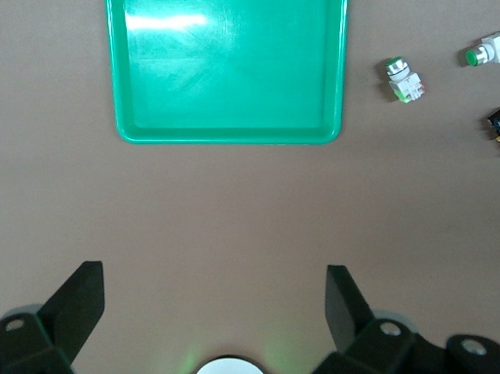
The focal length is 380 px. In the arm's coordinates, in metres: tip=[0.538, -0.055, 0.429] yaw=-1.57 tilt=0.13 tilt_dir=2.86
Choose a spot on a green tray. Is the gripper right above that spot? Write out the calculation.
Green tray: at (228, 52)
Spot straight below the gripper: (242, 125)
Error right in the picture ~ -0.017 m
Error up in the picture ~ 0.112 m
Picture right, in the arm's axes = (cos(yaw), sin(yaw)) = (cos(-1.57), sin(-1.57)) = (0.001, -1.000)
Picture up, in the arm's axes = (-sin(yaw), cos(yaw)) = (1.000, 0.001)
Move = error right * picture right + error up * picture up = -0.017 * (0.001, -1.000) + 0.112 * (1.000, 0.001) = (0.112, 0.017) m
New position = tip + move = (0.538, -0.055) + (0.112, 0.017) = (0.650, -0.038) m
Length of the move = sqrt(0.112**2 + 0.017**2) = 0.113 m
Lined up (within 0.02 m)? 0.113 >= 0.02, so no
